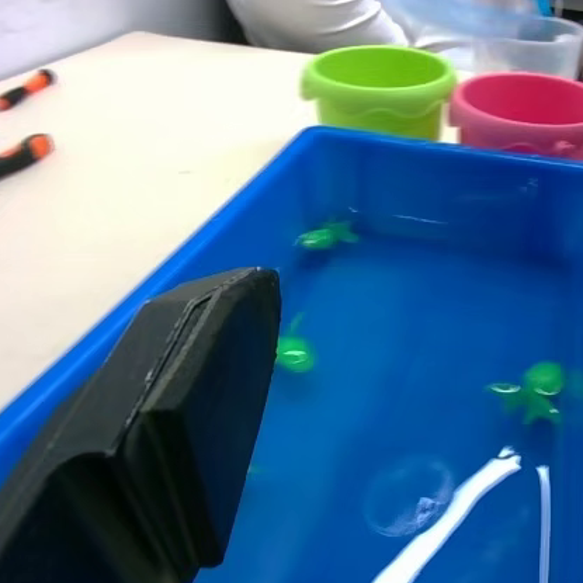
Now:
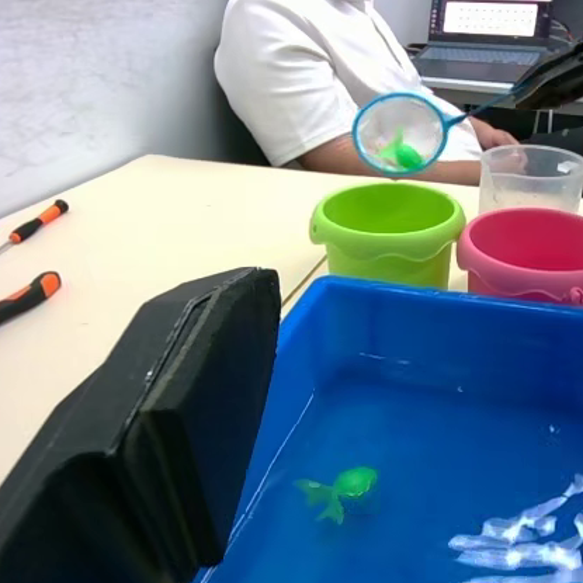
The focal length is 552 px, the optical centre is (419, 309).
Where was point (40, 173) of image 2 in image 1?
[22, 42]
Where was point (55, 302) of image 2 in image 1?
[47, 164]
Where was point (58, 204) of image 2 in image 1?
[44, 73]
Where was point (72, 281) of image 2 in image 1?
[63, 144]
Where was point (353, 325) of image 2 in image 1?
[342, 174]
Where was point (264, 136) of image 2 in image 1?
[257, 17]
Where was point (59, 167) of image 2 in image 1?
[42, 37]
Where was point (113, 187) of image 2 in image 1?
[100, 61]
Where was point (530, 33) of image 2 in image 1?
out of view
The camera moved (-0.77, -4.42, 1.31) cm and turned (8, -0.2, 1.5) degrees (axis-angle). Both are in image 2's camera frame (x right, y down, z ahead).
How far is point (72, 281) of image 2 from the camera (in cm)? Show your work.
In image 1: (63, 144)
Lens distortion: small
Without the rotation = (63, 144) rotated by (-8, 0.2, -1.5) degrees = (73, 234)
Shift in y = 234 - 281 = -47 px
Pixels from centre = 234 - 309 = -75 px
Depth = (focal length * move down - pixels from centre * move ahead) / shift = (552 * (-4.42) - (-75) * 1.31) / (-47) = (-2439.84 - (-98.25)) / (-47) = -2341.59 / (-47) = 49.8 cm
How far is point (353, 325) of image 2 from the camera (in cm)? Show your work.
In image 1: (342, 174)
Lens distortion: small
Without the rotation = (342, 174) rotated by (-8, 0.2, -1.5) degrees = (343, 255)
Shift in y = 255 - 325 = -70 px
Pixels from centre = 255 - 309 = -54 px
Depth = (focal length * move down - pixels from centre * move ahead) / shift = (552 * (-4.42) - (-54) * 1.31) / (-70) = (-2439.84 - (-70.74)) / (-70) = -2369.1 / (-70) = 33.8 cm
